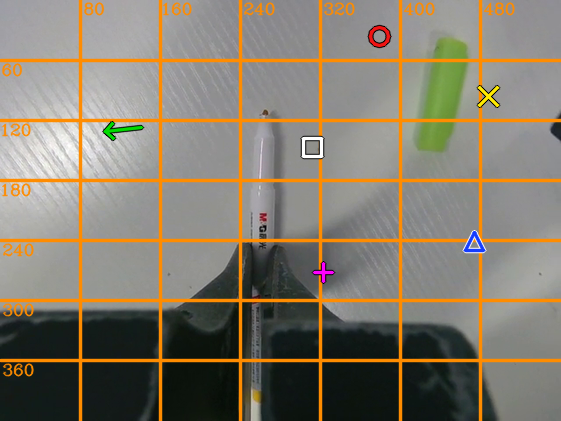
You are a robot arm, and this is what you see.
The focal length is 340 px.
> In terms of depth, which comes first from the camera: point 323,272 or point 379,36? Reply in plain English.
Looking at point 323,272 and point 379,36, the camera sits closer to point 379,36.
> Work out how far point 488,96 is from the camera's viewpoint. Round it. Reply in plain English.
The range from the camera to point 488,96 is 0.14m.
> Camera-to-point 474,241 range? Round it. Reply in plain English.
The camera is separated from point 474,241 by 0.15m.
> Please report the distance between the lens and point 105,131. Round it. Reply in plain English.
The camera sees point 105,131 at a depth of 0.14m.
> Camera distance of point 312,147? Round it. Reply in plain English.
The scene depth at point 312,147 is 0.14m.
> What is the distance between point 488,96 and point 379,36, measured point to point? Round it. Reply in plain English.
The vector from point 488,96 to point 379,36 has a length of 0.05m.
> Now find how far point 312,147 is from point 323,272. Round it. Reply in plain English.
Going straight from point 323,272 to point 312,147 covers 0.05m.
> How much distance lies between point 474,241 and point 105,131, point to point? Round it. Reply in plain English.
The real-world distance between point 474,241 and point 105,131 is approximately 0.16m.
